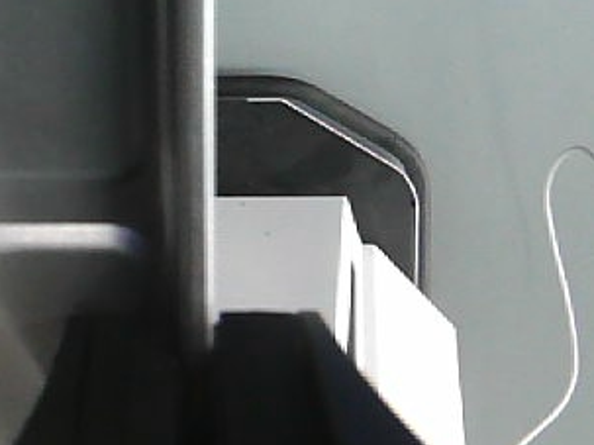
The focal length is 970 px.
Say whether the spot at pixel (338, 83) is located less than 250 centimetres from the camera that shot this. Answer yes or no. yes
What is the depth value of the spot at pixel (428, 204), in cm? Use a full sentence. In this image, the depth of the spot at pixel (428, 204) is roughly 105.7 centimetres.
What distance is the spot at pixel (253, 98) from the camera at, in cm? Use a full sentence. In this image, the depth of the spot at pixel (253, 98) is roughly 104.6 centimetres.
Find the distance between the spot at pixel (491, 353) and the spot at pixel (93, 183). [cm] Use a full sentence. A straight line from the spot at pixel (491, 353) to the spot at pixel (93, 183) would be 107.7 centimetres long.
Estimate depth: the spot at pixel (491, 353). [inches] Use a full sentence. The spot at pixel (491, 353) lies at roughly 45.7 inches from the camera.
